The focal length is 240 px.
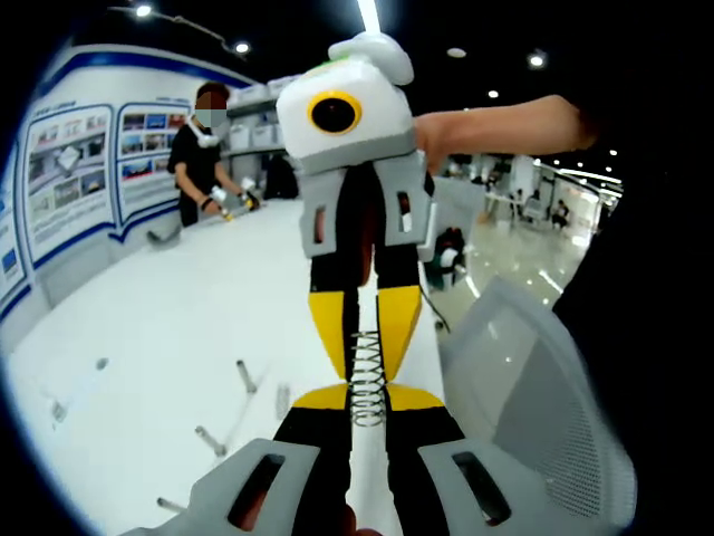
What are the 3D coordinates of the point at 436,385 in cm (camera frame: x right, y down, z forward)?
(10.9, 16.2, 30.2)

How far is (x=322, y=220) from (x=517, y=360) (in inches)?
11.29

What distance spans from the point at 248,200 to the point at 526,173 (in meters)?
5.72

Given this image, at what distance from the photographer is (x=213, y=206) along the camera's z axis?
100.9cm

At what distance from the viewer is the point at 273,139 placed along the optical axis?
2138 mm

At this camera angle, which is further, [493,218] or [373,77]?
[493,218]

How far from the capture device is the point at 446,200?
1261mm

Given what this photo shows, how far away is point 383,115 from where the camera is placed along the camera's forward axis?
0.332ft

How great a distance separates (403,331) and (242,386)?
0.29 metres

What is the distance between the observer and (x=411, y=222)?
0.12 metres

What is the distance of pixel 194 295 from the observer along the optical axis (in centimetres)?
46.8

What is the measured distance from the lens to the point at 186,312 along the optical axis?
40.7 centimetres

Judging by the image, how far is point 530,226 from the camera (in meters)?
4.48

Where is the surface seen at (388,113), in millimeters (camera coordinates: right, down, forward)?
(14, -82, 101)

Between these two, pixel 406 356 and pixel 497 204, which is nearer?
pixel 406 356

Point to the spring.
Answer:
(366, 379)

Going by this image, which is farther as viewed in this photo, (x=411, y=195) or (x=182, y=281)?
(x=182, y=281)

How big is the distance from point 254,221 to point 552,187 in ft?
20.38
